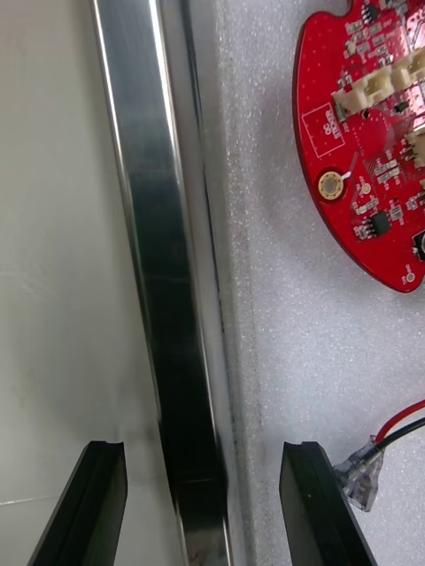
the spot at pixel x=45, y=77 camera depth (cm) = 8.5
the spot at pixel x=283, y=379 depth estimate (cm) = 10.4
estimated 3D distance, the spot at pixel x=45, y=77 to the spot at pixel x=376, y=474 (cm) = 14.7
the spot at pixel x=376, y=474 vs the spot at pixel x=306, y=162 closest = spot at pixel x=306, y=162
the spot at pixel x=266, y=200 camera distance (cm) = 9.2
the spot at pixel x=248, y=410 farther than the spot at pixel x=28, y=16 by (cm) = 2.4
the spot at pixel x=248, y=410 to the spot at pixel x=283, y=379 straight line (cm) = 1.4
